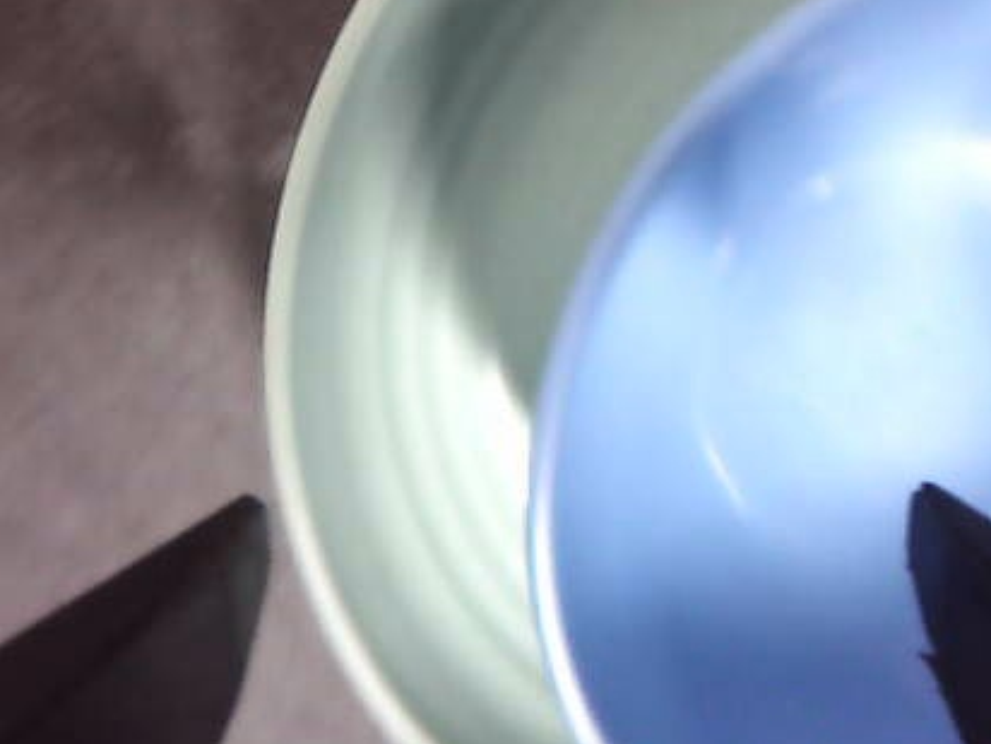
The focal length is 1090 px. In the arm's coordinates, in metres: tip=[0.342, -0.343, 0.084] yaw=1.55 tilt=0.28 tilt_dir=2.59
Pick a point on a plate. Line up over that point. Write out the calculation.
Plate: pixel (443, 162)
Where the gripper would land: (587, 487)
Error right in the image ≈ -0.017 m
Error up in the image ≈ 0.039 m
Image right, in the arm's axes = (cos(yaw), sin(yaw)) = (cos(1.55), sin(1.55)) = (0.021, 1.000)
Image up, in the arm's axes = (-sin(yaw), cos(yaw)) = (-1.000, 0.021)
Move = error right · image right + error up · image up = -0.017 · (0.021, 1.000) + 0.039 · (-1.000, 0.021) = (-0.039, -0.016) m
Goal = tip + move = (0.342, -0.343) + (-0.039, -0.016) = (0.303, -0.359) m
Length of the move = √((-0.039)² + (-0.016)²) = 0.042 m
Lined up before the move (within 0.02 m)? 0.042 ≥ 0.02, so no
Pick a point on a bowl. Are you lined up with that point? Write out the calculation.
Bowl: pixel (936, 333)
Where the gripper would land: (587, 487)
Error right in the image ≈ 0.063 m
Error up in the image ≈ 0.010 m
Image right, in the arm's axes = (cos(yaw), sin(yaw)) = (cos(1.55), sin(1.55)) = (0.021, 1.000)
Image up, in the arm's axes = (-sin(yaw), cos(yaw)) = (-1.000, 0.021)
Move = error right · image right + error up · image up = 0.063 · (0.021, 1.000) + 0.010 · (-1.000, 0.021) = (-0.009, 0.063) m
Goal = tip + move = (0.342, -0.343) + (-0.009, 0.063) = (0.333, -0.280) m
Length of the move = √((-0.009)² + 0.063²) = 0.064 m
Lined up (within 0.02 m)? 0.064 ≥ 0.02, so no
